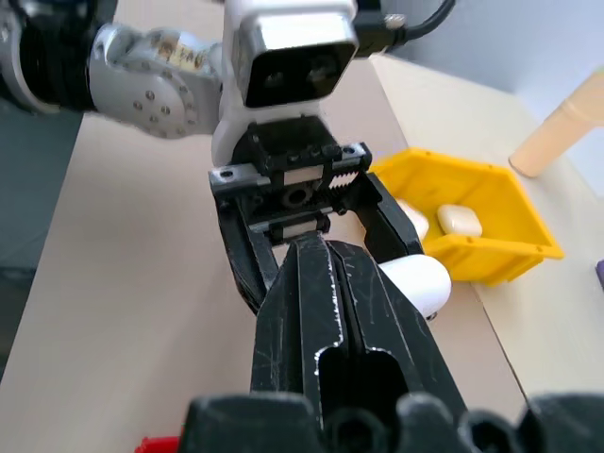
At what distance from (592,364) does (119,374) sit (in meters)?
0.426

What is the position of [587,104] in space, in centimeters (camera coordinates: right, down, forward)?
(39.1, -16.4, 49.5)

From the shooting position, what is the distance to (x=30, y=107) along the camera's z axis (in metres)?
0.232

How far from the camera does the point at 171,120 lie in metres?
0.227

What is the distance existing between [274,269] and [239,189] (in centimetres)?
3.8

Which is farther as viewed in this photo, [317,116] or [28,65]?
[28,65]

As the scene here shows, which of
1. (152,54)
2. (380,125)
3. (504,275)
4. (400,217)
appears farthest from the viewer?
(380,125)

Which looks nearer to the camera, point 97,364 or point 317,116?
point 317,116

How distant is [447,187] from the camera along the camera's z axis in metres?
0.403

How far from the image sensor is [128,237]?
286mm

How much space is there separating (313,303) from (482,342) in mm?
332

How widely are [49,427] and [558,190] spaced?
0.696m

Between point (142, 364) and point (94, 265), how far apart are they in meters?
0.081

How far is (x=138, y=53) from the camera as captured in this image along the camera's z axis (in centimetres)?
21.1

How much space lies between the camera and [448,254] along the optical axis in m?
0.312

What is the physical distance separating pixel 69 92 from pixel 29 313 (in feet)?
0.455

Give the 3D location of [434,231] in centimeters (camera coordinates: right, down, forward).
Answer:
(15.2, 0.6, 40.9)

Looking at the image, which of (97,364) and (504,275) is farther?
(504,275)

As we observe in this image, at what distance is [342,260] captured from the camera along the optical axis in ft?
0.255

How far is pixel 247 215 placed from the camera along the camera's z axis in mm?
164

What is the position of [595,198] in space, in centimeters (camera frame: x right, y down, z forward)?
(50.0, -4.6, 61.6)

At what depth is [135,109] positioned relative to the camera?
0.732ft

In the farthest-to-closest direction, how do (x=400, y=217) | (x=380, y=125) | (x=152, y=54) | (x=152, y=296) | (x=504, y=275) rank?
(x=380, y=125) > (x=504, y=275) > (x=152, y=296) > (x=152, y=54) > (x=400, y=217)
